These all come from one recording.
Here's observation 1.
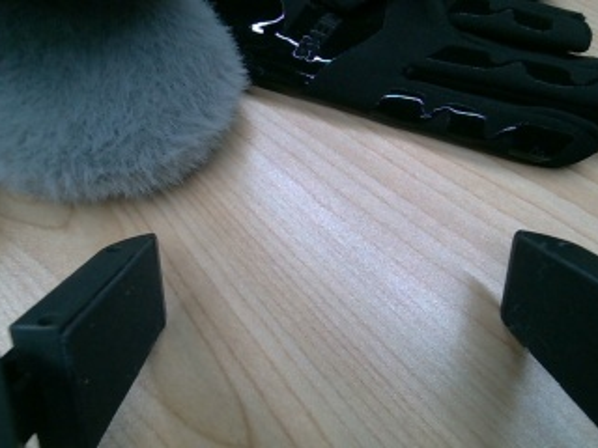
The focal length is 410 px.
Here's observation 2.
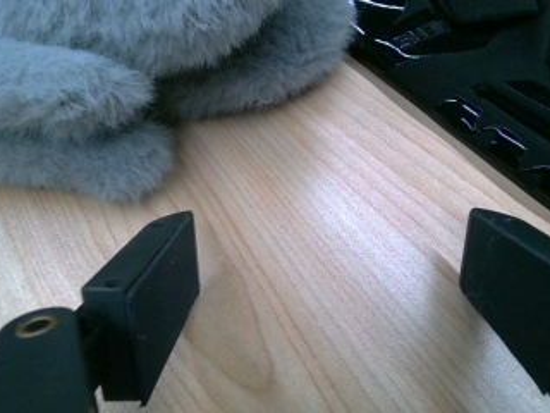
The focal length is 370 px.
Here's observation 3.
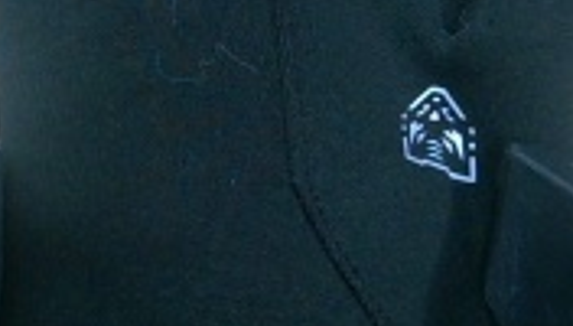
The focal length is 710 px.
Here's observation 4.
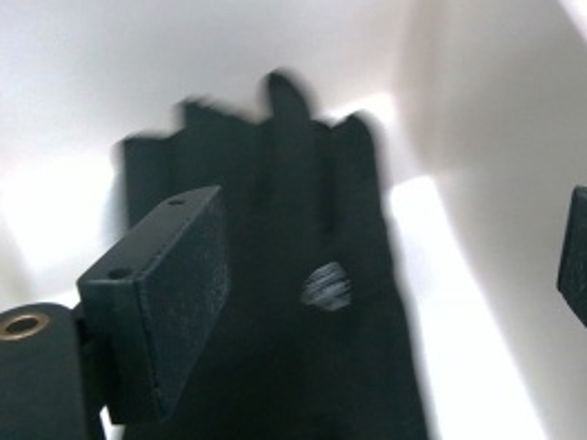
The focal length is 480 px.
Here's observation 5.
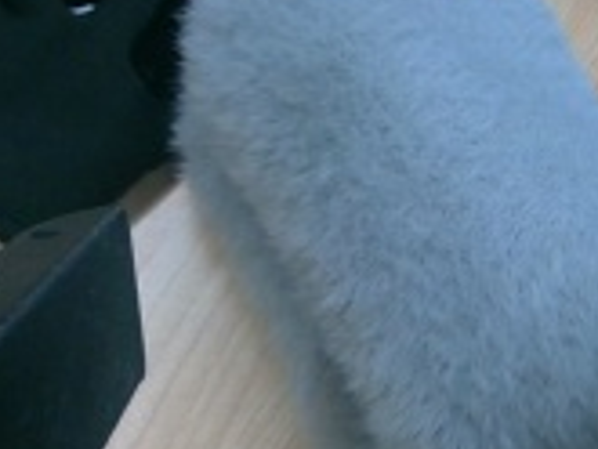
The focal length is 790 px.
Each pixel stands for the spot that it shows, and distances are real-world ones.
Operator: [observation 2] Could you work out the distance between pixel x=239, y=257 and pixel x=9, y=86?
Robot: Close to 7.4 cm.
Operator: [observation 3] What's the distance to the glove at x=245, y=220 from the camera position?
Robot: I'd say 9.7 cm.
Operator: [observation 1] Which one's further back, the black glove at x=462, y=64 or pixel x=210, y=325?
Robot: The black glove at x=462, y=64 is further away.
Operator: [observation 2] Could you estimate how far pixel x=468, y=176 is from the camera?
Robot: It's about 11.9 cm away.
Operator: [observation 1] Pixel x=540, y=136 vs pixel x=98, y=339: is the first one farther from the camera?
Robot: yep
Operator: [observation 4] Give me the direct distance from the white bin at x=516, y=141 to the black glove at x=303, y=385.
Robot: Around 13.9 cm.
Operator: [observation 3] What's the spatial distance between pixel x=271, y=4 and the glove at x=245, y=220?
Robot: About 3.2 cm apart.
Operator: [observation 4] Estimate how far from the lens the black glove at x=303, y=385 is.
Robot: That's 21.4 cm.
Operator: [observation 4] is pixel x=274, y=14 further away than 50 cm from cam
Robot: nope
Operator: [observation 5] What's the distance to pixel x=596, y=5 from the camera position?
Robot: Depth: 24.1 cm.
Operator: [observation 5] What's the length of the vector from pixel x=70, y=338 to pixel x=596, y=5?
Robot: Straight line: 21.1 cm.
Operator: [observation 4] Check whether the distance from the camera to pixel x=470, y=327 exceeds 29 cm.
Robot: nope
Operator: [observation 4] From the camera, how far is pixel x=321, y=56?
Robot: It's roughly 24.3 cm from the lens.
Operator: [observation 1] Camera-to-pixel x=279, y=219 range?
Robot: About 11.6 cm from the camera.
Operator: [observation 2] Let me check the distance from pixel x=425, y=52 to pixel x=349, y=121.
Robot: They're about 3.7 cm apart.
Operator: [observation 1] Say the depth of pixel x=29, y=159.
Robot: The camera is 10.3 cm from pixel x=29, y=159.
